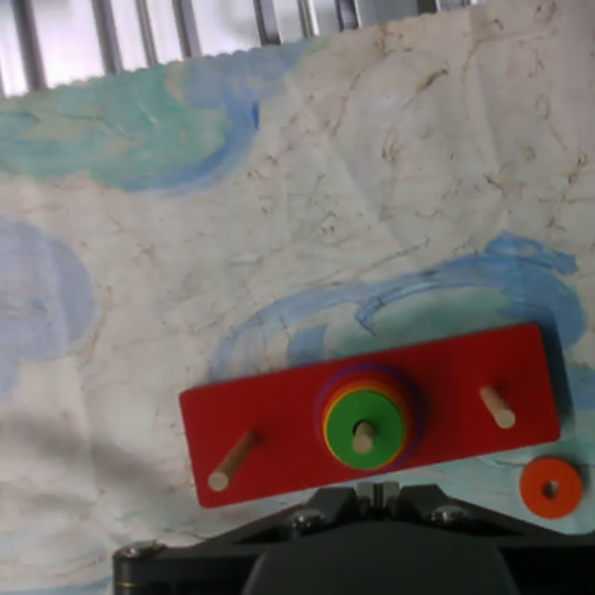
Operator: To slide the orange disc at (549, 481) until it touches the green disc at (362, 405), which way, right or left, must the orange disc at (549, 481) be pushed as seen in the image?
A) left B) right
Robot: A) left
Operator: Measuring each object's horizontal distance from the right edge of the image, which is closer, the green disc at (362, 405) or the orange disc at (549, 481)?
A) the orange disc B) the green disc
Robot: A) the orange disc
